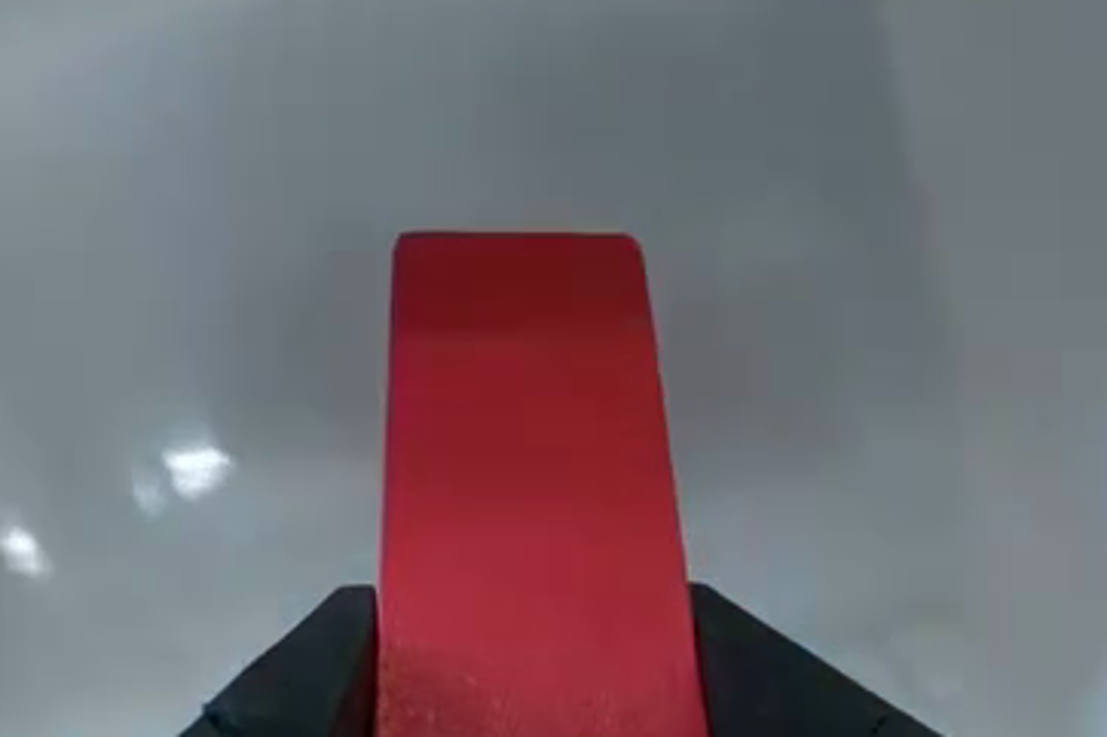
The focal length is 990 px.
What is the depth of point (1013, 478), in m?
0.148
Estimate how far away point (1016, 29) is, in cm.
13.0
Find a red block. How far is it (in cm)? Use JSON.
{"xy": [536, 640], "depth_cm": 9.1}
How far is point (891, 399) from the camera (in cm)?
14.3
